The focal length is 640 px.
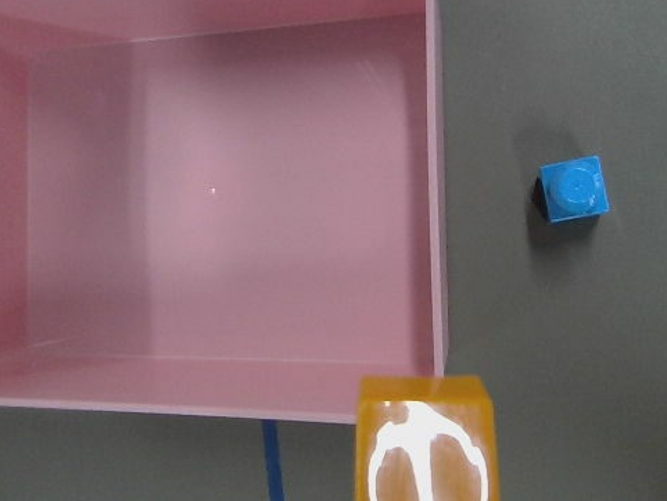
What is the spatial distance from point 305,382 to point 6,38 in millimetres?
315

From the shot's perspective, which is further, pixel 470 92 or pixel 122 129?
pixel 122 129

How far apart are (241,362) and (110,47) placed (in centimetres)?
24.0

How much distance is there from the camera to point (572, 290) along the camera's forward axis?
0.373 meters

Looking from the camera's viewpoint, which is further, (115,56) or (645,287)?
(115,56)

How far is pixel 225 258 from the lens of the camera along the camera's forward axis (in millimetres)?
433

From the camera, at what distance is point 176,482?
17.59 inches

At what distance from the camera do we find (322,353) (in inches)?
16.33

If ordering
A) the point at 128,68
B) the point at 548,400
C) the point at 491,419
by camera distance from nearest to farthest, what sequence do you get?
the point at 491,419 → the point at 548,400 → the point at 128,68

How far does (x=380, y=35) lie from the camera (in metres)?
0.401

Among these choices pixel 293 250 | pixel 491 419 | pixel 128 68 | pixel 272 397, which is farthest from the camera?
pixel 128 68

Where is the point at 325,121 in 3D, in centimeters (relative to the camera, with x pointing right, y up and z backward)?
(-0.5, 8.3, -41.2)

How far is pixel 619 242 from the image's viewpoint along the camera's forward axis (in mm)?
366

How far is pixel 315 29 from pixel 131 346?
249 mm

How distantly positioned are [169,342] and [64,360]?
79 mm

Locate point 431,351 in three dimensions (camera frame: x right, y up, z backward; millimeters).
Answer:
(61, -62, -393)

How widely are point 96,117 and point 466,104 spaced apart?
260 mm

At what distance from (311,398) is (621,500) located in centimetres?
19.3

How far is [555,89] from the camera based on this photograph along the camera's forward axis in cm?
37.4

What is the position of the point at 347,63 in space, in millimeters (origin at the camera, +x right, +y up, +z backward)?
(9, 120, -408)

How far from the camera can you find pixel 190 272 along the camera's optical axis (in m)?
0.440

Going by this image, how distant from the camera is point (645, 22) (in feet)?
1.181

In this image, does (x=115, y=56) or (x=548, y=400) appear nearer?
(x=548, y=400)
